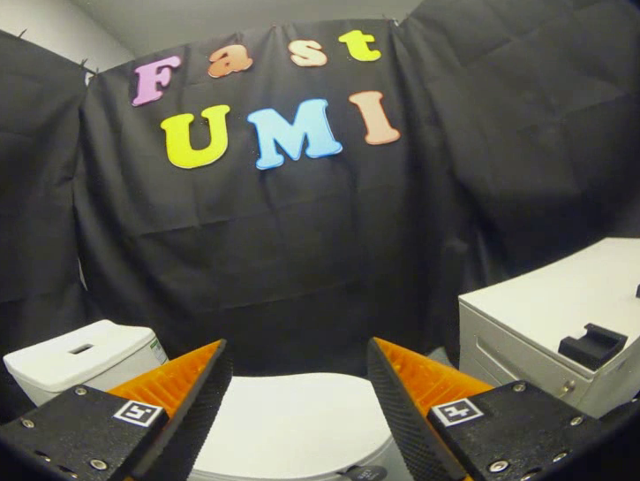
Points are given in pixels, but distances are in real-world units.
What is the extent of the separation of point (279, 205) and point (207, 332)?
0.679 meters

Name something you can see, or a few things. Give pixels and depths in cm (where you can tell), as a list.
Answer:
- small dark round tag [368,473]
- white cabinet [574,308]
- white tank [83,357]: 39.1 cm

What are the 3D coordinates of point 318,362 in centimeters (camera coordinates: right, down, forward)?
(-0.1, 62.5, 118.4)

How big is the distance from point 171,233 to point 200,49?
106.3 centimetres

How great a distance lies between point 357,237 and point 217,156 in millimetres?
688

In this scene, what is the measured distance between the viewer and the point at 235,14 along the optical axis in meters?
1.518

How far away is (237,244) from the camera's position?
1.101 m

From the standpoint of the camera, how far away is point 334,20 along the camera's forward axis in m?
1.139

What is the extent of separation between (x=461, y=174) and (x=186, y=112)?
121.8cm

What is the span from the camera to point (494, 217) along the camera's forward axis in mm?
1012

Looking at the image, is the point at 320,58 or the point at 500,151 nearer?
the point at 500,151

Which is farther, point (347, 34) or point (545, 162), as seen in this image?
point (347, 34)

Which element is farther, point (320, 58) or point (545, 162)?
point (320, 58)

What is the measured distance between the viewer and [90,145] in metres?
0.948

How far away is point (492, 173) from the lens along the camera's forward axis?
3.152ft

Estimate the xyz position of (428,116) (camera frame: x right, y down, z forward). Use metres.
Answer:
(0.508, -0.638, 1.146)

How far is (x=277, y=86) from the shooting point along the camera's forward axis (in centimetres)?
110.4

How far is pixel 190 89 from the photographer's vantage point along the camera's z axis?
104.9 centimetres
